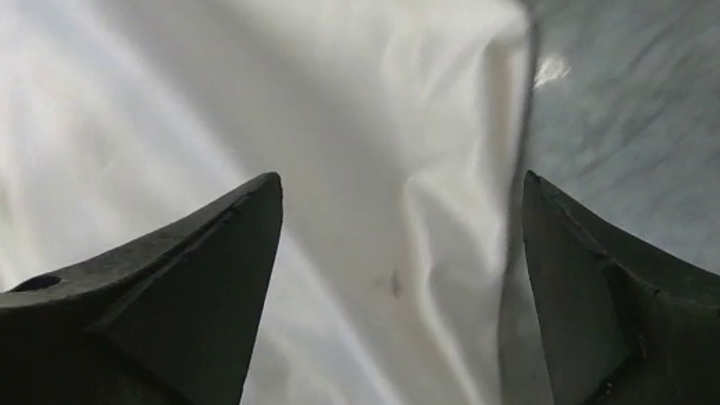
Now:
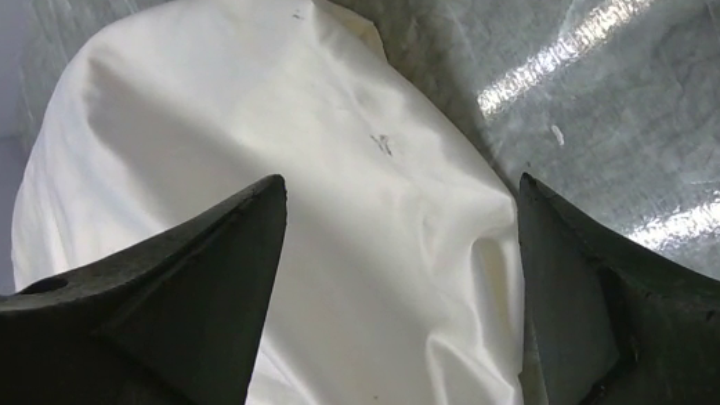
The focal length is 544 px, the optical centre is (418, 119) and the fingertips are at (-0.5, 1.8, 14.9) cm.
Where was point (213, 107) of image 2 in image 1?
out of view
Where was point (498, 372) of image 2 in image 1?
[488, 201]
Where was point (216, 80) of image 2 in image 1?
out of view
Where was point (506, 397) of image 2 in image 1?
[491, 232]
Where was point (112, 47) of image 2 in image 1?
out of view
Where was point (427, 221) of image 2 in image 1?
[425, 49]
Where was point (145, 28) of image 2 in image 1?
out of view
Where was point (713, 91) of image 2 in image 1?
out of view
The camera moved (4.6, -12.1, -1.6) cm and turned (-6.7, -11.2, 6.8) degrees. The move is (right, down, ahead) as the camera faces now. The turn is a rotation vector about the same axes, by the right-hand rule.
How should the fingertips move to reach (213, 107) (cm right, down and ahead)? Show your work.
Same point in image 1: out of view, so can't triangulate
Depth ≈ 31.1 cm
Right of the camera = (x − centre x) × depth / focal length = (213 − 418) × 31.1 / 544 = -11.7 cm
Down from the camera = (y − centre y) × depth / focal length = (107 − 119) × 31.1 / 544 = -0.7 cm
From the fingertips = (right, down, depth) − fingertips = (-11.7, -0.7, 31.1) − (-0.5, 1.8, 14.9) = (-11.2, -2.5, 16.2) cm
Between the fingers? no
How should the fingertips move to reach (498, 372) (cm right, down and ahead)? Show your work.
Same point in image 1: (488, 201)
Lens distortion: small
With the camera's turn undone = (488, 201) rotated by (6.7, 11.2, -6.8) degrees = (605, 123)
Shift in y = 123 − 372 = -249 px
Pixels from centre = 123 − 119 = 4 px
Depth = (focal length × move down − pixels from centre × move ahead) / shift = (544 × (-12.1) − 4 × (-1.6)) / (-249) = (-6582.4 − (-6.4)) / (-249) = -6576 / (-249) = 26.4 cm
Right of the camera = (x − centre x) × depth / focal length = (498 − 418) × 26.4 / 544 = 3.9 cm
Down from the camera = (y − centre y) × depth / focal length = (372 − 119) × 26.4 / 544 = 12.3 cm
From the fingertips = (right, down, depth) − fingertips = (3.9, 12.3, 26.4) − (-0.5, 1.8, 14.9) = (4.4, 10.5, 11.5) cm
Between the fingers? no
